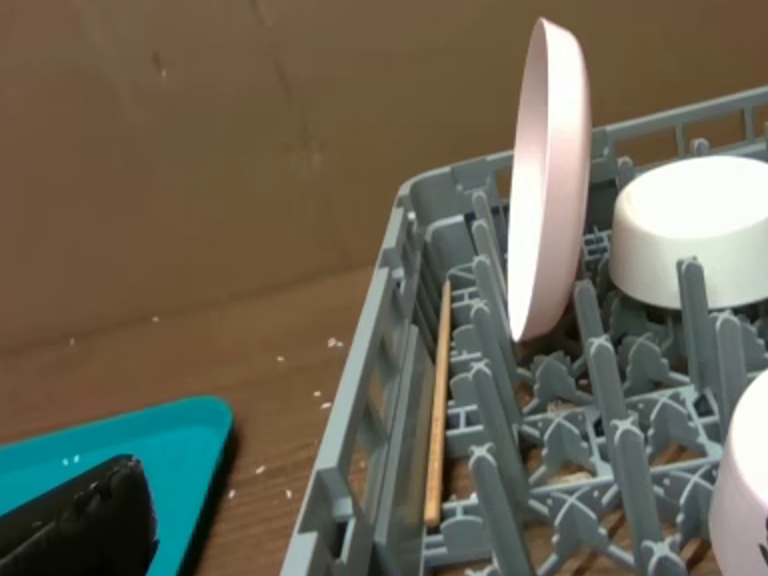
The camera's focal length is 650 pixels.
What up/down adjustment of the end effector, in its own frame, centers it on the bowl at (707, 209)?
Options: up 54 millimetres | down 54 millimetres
down 54 millimetres
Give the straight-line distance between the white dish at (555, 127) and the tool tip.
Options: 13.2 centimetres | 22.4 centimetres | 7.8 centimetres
22.4 centimetres
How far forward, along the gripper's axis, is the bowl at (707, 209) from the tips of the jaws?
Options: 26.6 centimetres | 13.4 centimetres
26.6 centimetres
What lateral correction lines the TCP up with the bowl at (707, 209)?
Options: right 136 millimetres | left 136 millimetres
right 136 millimetres
